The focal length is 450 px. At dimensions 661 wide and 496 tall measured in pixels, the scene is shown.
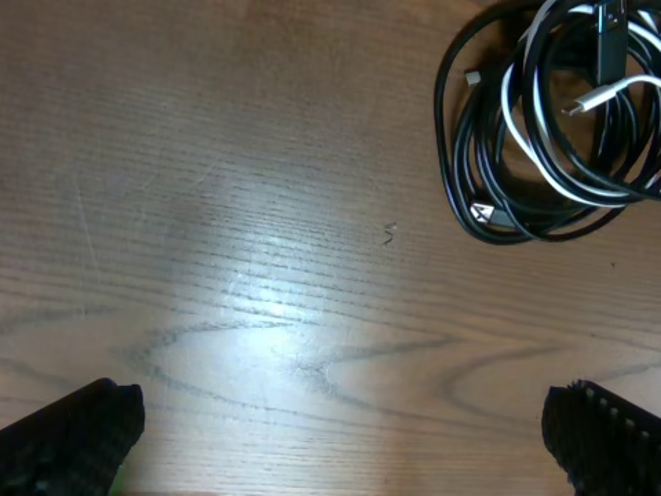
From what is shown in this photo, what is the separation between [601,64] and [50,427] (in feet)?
0.816

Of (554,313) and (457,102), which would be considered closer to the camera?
(457,102)

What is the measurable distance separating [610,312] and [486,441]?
0.139 meters

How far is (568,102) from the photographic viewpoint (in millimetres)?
235

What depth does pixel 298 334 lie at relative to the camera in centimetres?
28.5

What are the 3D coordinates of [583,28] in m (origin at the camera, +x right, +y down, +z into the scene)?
(0.118, -0.103, 0.203)

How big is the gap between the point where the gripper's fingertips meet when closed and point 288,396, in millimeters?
225

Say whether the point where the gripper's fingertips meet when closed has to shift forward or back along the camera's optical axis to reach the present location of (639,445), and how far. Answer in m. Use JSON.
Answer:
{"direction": "back", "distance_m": 0.024}

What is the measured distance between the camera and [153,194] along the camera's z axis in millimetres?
236

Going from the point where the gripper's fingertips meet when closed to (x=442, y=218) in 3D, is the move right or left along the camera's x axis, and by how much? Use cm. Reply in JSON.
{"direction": "right", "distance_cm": 6.3}

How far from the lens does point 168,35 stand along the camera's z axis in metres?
0.204

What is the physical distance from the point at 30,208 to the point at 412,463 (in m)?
0.315

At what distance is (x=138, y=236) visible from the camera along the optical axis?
245 mm

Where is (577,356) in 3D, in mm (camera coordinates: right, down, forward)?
(182, 79, 320)

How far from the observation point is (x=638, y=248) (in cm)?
28.3

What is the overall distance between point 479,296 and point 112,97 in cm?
23.7

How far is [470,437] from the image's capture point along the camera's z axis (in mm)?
347

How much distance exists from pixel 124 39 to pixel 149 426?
9.44 inches

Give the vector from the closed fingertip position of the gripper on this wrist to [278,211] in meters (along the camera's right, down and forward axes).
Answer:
(-0.030, -0.054, 0.152)

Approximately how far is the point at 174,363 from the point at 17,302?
0.305 feet

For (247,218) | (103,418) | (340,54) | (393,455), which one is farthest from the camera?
(393,455)

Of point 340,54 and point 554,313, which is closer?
point 340,54

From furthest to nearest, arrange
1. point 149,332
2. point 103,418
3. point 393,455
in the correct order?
point 393,455, point 149,332, point 103,418

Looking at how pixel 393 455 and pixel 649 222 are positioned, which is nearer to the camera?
pixel 649 222

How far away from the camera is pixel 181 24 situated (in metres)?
0.202

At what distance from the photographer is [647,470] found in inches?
2.74

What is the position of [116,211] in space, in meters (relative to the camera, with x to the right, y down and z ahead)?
(-0.112, -0.019, 0.238)
